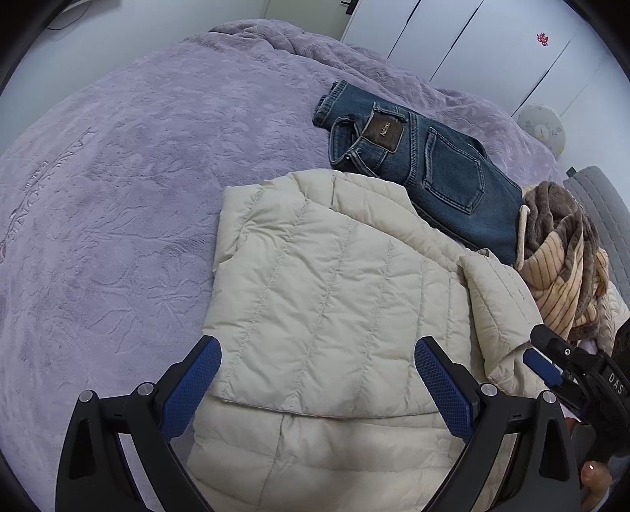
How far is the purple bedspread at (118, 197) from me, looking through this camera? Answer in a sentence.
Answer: From the viewpoint of this photo, the purple bedspread at (118, 197) is 17.5 cm away.
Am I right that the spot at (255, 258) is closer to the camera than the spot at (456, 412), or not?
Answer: No.
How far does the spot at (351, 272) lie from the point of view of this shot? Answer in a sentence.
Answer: From the viewpoint of this photo, the spot at (351, 272) is 18.0 cm away.
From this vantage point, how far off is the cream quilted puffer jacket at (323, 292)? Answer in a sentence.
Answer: The camera is separated from the cream quilted puffer jacket at (323, 292) by 16.7 cm.
